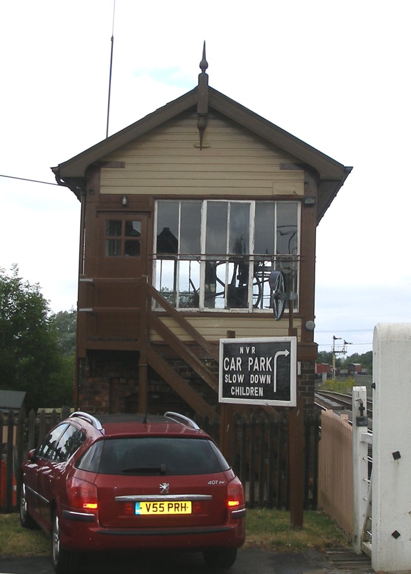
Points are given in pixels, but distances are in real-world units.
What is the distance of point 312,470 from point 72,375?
25309 mm

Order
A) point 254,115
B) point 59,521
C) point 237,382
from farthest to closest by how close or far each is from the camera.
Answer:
point 254,115
point 237,382
point 59,521

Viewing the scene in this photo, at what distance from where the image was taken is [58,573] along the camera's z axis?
22.4 ft

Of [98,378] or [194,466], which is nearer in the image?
[194,466]

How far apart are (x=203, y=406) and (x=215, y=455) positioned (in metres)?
5.99

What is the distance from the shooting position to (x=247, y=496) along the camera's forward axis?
10.8 m

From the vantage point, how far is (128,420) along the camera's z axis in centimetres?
769

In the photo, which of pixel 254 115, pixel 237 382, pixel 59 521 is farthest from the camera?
pixel 254 115

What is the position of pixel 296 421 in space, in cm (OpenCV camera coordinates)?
(107, 159, 929)

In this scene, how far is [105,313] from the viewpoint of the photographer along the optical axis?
14.1 metres

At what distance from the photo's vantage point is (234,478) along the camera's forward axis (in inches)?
273

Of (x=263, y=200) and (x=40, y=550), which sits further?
(x=263, y=200)

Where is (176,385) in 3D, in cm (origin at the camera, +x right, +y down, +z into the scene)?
(-48, 164, 1310)

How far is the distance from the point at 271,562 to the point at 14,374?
27.6 meters

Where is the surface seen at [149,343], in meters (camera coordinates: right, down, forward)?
(-0.96, 0.97, 13.43)

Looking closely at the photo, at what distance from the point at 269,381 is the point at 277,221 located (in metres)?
5.94

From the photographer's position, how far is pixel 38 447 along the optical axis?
881 cm

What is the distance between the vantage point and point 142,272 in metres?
14.4

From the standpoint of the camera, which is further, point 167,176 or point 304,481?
point 167,176

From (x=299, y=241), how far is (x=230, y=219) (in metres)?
1.32

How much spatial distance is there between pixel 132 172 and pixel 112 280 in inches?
94.6

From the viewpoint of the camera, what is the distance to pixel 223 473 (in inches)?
270

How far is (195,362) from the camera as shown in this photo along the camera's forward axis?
41.9 feet
